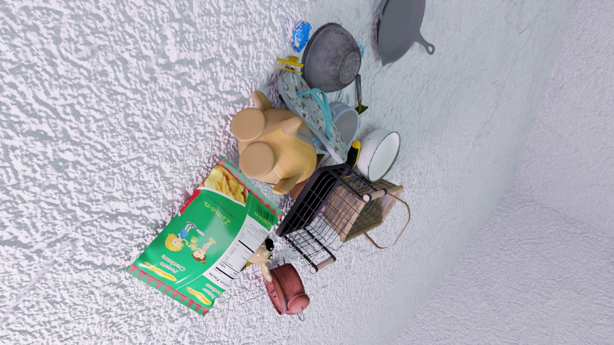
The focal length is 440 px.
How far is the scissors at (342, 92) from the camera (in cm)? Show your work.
Opposite edges: (363, 45), (340, 101)
Physical size across the line of sight ≈ 13.8 cm
Size in pixels = √((363 − 340)² + (101 − 45)²) = 61 px
Distance from the camera = focal length × physical size / size in pixels = 440 × 13.8 / 61 = 99.5 cm
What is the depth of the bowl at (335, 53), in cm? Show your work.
Opposite edges: (331, 22), (331, 92)
Physical size across the line of sight ≈ 14.2 cm
Size in pixels = 92 − 22 = 70 px
Distance from the camera = focal length × physical size / size in pixels = 440 × 14.2 / 70 = 89.3 cm
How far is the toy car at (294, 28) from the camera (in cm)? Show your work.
Opposite edges: (281, 3), (295, 51)
Physical size across the line of sight ≈ 9.2 cm
Size in pixels = √((295 − 281)² + (51 − 3)²) = 50 px
Distance from the camera = focal length × physical size / size in pixels = 440 × 9.2 / 50 = 81.0 cm
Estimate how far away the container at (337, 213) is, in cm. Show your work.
Opposite edges: (381, 188), (312, 273)
Physical size across the line of sight ≈ 26.1 cm
Size in pixels = √((381 − 312)² + (273 − 188)²) = 109 px
Distance from the camera = focal length × physical size / size in pixels = 440 × 26.1 / 109 = 105.4 cm
